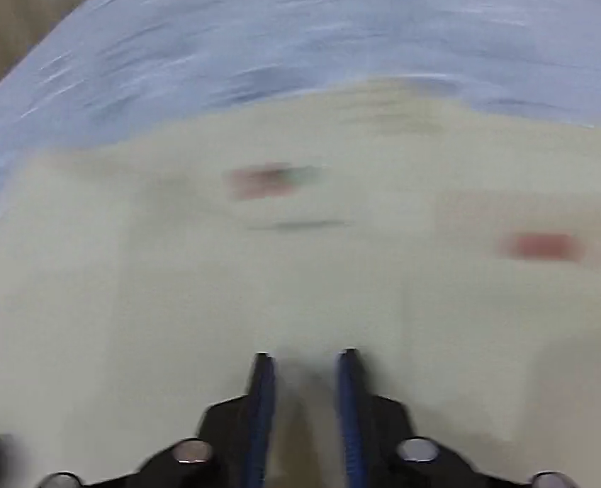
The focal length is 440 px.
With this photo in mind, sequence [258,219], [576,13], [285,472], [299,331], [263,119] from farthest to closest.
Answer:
1. [576,13]
2. [263,119]
3. [258,219]
4. [299,331]
5. [285,472]

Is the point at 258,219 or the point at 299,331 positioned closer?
the point at 299,331

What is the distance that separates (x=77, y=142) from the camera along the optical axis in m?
0.265

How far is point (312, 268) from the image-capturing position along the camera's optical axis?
0.162 meters

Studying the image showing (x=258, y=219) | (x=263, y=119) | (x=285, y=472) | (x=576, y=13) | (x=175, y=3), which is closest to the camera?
(x=285, y=472)

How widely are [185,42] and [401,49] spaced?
0.176 meters

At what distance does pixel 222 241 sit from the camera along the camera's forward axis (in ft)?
0.586

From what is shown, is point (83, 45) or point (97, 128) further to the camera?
point (83, 45)

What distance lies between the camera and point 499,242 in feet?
0.495

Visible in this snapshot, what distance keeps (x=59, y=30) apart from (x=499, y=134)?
57.6cm

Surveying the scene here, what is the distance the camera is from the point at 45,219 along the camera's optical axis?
0.710ft

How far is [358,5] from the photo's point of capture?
0.299m

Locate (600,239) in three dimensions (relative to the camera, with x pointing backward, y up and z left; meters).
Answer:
(-0.140, 0.003, -0.115)

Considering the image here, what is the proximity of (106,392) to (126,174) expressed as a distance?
0.120 m

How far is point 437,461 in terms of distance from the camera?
75mm

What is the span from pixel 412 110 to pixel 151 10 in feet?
1.124

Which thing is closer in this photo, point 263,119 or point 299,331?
point 299,331

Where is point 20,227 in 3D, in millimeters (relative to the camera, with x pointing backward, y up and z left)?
(-219, 11, 164)

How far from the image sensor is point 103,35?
0.395 meters

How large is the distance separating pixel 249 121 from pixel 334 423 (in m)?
0.159

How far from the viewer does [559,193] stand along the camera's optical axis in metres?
0.157

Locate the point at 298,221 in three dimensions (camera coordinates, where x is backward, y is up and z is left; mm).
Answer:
(-177, 9, 1)

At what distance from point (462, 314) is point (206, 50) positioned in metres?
0.263
